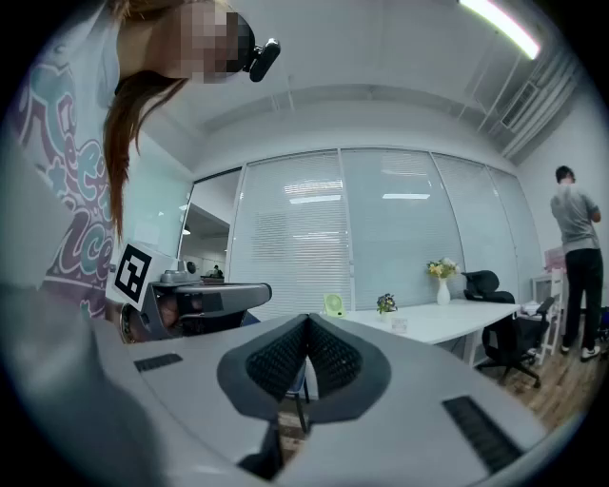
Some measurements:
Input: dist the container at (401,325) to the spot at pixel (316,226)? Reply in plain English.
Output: In the real scene, the container at (401,325) and the spot at pixel (316,226) are separated by 0.93 m, point to point.
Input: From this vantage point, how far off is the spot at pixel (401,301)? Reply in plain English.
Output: The range from the camera to the spot at pixel (401,301) is 0.97 m.
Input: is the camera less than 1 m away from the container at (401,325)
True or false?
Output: True.
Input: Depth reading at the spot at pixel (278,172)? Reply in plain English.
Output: Relative to the camera, the spot at pixel (278,172) sits at a depth of 1.43 m.
